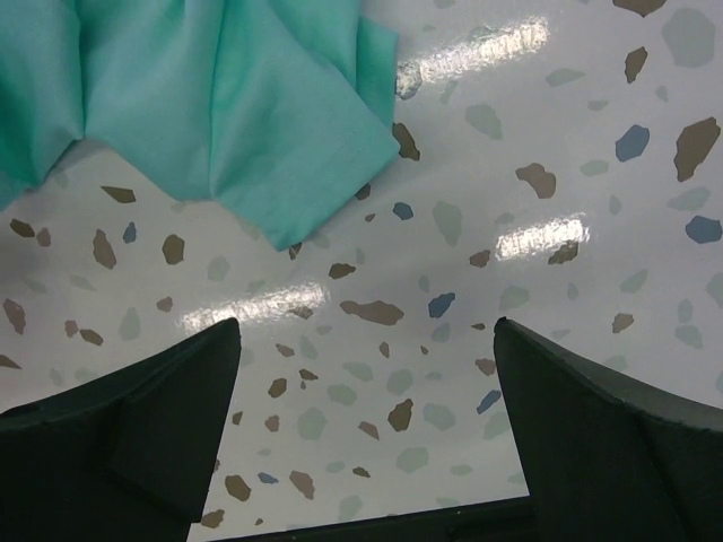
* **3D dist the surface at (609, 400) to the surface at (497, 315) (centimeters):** 13.6
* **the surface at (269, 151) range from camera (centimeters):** 18.5
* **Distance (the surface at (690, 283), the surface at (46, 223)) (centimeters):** 31.9
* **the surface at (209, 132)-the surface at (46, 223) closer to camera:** surface at (209, 132)
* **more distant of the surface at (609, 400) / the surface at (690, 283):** surface at (690, 283)
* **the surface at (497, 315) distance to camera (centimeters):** 21.6
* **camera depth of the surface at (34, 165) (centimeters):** 21.1
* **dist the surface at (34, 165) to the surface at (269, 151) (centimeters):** 12.2
